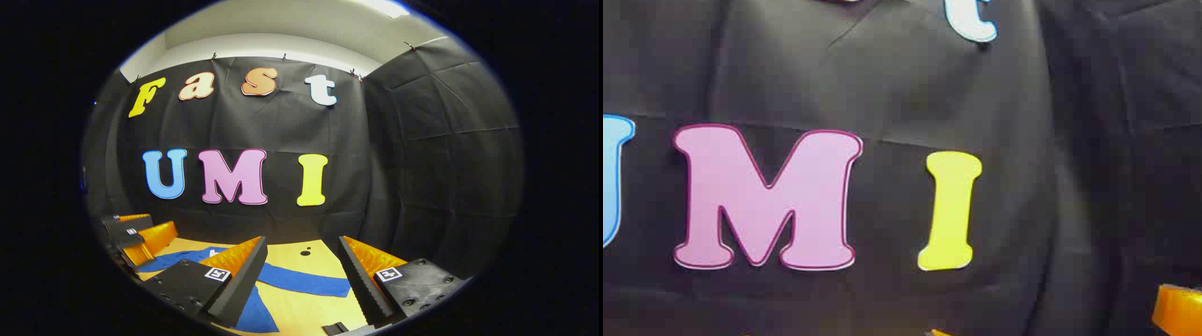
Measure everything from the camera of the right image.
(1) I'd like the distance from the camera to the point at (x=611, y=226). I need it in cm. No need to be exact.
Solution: 48
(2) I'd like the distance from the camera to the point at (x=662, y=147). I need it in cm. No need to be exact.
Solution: 53
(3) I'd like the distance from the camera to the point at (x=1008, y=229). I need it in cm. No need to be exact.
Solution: 77
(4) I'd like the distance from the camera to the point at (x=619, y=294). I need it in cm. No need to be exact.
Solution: 49
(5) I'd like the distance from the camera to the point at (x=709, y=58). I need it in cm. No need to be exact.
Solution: 56
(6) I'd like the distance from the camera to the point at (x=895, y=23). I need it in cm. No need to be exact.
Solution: 72
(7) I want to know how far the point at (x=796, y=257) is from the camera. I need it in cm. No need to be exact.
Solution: 63
